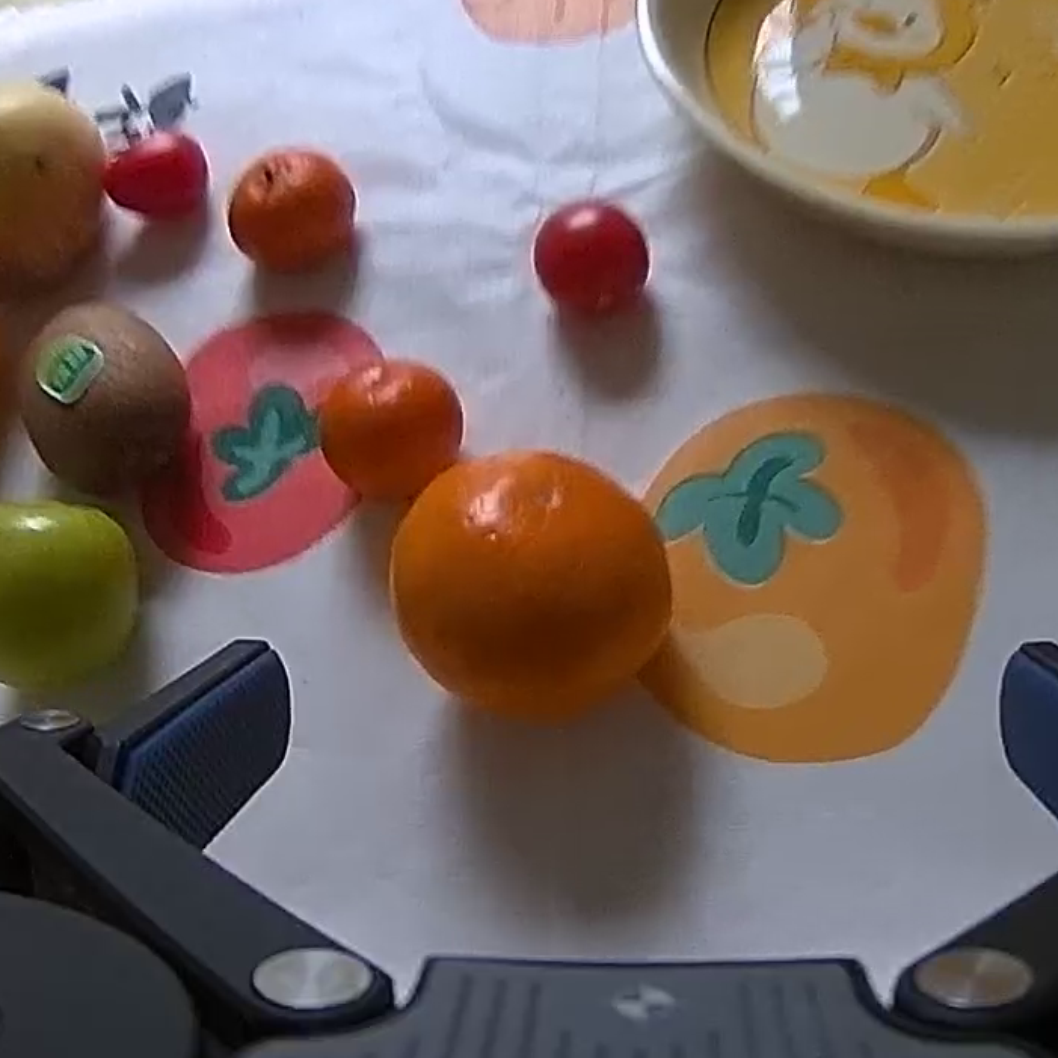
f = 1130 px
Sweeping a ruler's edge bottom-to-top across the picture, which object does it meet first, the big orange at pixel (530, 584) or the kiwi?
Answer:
the big orange
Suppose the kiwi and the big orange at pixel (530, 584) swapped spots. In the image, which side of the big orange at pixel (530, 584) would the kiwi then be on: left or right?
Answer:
right
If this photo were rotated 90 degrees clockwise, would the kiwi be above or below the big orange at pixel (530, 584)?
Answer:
above
